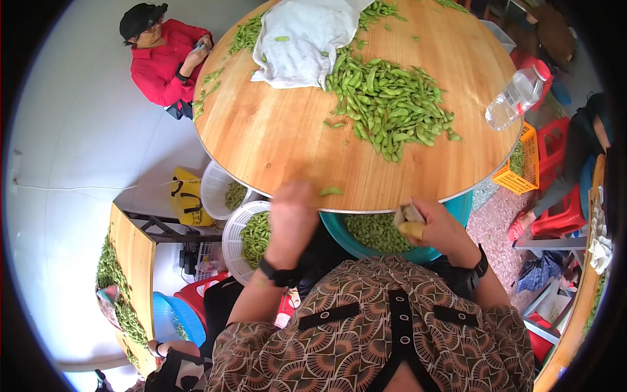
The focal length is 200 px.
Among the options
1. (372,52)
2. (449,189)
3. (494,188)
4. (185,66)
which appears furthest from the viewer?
(494,188)

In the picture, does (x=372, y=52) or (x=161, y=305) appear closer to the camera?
(x=372, y=52)

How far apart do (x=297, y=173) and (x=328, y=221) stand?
0.540 feet

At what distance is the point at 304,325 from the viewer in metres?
0.211

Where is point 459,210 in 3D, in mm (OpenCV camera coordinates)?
(371, 45, 409)

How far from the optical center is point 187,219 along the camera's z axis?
1.006 metres

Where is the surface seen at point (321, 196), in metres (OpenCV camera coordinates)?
(0.016, 0.007, 0.369)

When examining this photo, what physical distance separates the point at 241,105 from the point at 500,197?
1.472m

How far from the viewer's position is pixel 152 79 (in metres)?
0.603

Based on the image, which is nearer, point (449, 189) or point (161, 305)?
point (449, 189)

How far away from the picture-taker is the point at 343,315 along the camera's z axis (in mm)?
207

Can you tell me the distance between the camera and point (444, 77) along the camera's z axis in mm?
354

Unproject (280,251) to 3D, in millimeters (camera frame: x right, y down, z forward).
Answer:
(-53, 98, 323)

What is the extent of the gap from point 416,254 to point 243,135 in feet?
1.713

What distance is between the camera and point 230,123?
0.480m

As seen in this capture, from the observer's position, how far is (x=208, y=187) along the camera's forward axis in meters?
1.154

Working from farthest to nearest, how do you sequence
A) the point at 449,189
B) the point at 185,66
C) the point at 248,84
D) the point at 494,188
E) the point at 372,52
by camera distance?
the point at 494,188 > the point at 185,66 > the point at 248,84 > the point at 372,52 > the point at 449,189

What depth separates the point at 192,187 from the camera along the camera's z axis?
3.624ft

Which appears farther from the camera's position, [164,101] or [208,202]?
[208,202]

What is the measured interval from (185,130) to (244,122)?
942 millimetres

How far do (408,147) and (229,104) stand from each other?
47.9 cm

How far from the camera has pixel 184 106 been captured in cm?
83.0

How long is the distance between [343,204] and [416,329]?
0.802 feet
